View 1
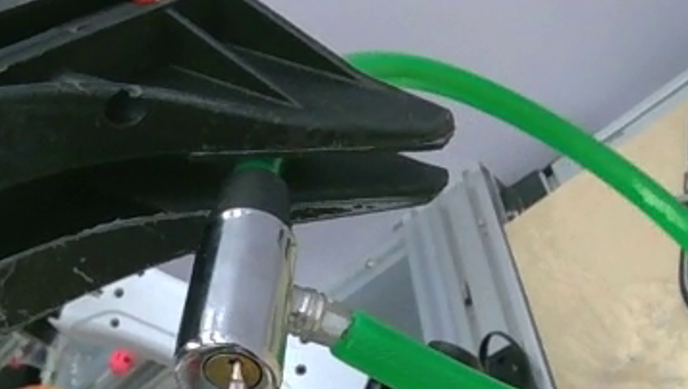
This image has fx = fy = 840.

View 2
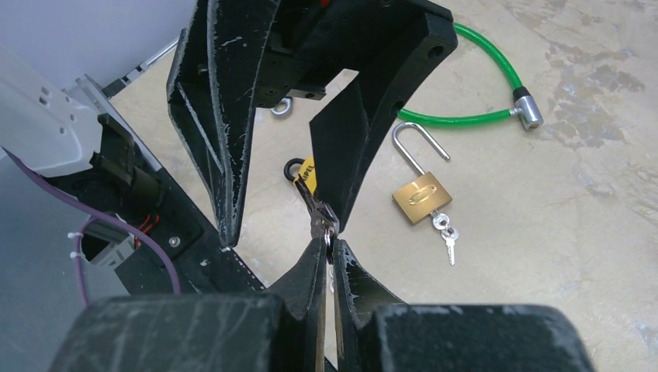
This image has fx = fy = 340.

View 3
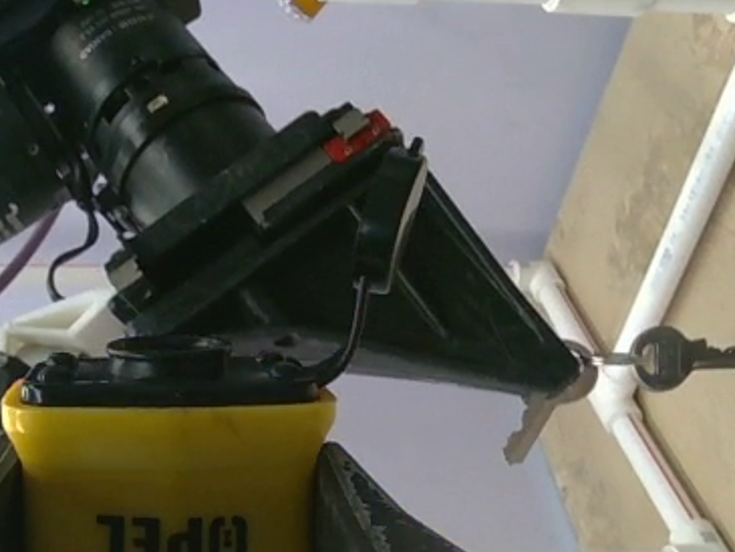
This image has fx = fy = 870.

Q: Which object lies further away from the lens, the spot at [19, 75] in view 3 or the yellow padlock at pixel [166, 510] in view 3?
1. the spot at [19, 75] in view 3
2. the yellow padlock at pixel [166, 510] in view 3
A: 1. the spot at [19, 75] in view 3
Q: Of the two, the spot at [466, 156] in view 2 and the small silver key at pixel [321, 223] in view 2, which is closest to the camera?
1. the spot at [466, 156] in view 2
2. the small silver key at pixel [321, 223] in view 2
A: 2. the small silver key at pixel [321, 223] in view 2
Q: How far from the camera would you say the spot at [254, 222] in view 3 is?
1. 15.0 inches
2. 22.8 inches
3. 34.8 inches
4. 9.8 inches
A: 4. 9.8 inches
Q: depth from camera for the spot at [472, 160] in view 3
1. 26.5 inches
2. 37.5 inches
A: 2. 37.5 inches
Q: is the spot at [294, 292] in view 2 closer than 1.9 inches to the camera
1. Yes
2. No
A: 2. No
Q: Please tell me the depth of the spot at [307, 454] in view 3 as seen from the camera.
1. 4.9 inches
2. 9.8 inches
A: 1. 4.9 inches
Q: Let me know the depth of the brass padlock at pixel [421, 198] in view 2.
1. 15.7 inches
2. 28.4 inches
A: 1. 15.7 inches
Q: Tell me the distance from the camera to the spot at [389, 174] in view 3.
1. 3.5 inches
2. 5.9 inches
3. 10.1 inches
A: 3. 10.1 inches
